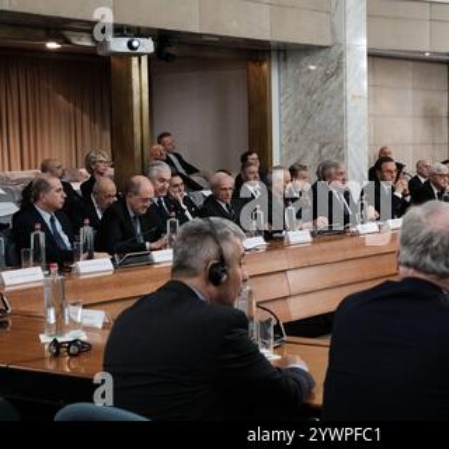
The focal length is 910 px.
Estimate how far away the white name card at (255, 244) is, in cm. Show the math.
Opposite edges: (244, 244), (267, 243)
Physical size ≈ 14.4 cm
Size in pixels = √((267 - 244)² + (244 - 243)²) = 23 px
Depth = focal length · physical size / size in pixels = 910 · 14.4 / 23 = 569.7 cm
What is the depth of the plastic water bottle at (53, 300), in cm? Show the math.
Opposite edges: (54, 263), (55, 338)
Physical size ≈ 28.0 cm
Size in pixels = √((55 - 54)² + (338 - 263)²) = 75 px
Depth = focal length · physical size / size in pixels = 910 · 28.0 / 75 = 339.7 cm
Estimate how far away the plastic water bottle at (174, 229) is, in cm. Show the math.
Opposite edges: (178, 219), (169, 245)
Physical size ≈ 16.4 cm
Size in pixels = √((178 - 169)² + (245 - 219)²) = 28 px
Depth = focal length · physical size / size in pixels = 910 · 16.4 / 28 = 533.0 cm
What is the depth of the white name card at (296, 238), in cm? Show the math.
Opposite edges: (284, 238), (311, 236)
Physical size ≈ 17.9 cm
Size in pixels = √((311 - 284)² + (238 - 236)²) = 27 px
Depth = focal length · physical size / size in pixels = 910 · 17.9 / 27 = 603.3 cm
